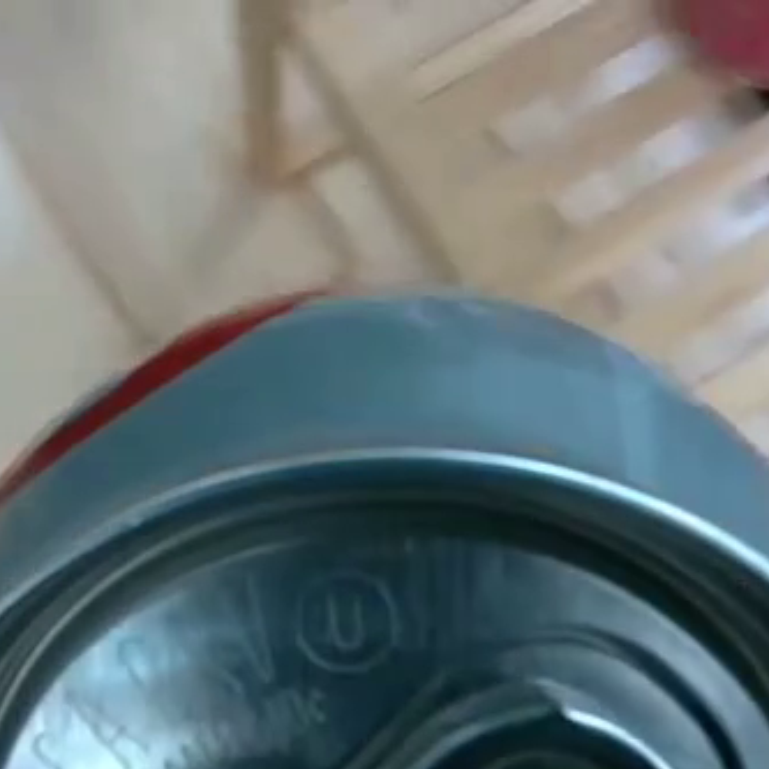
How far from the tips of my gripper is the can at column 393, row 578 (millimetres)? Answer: 56 millimetres.
